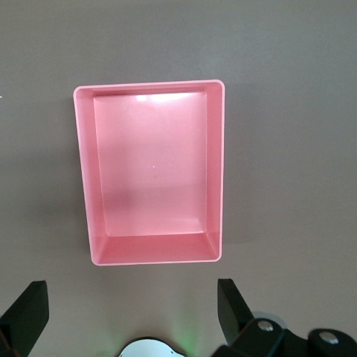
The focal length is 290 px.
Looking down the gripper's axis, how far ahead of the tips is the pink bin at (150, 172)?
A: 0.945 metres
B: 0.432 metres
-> B
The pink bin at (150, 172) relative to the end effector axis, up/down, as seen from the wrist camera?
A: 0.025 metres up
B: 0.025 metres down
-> A
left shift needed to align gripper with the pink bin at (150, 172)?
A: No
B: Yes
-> A
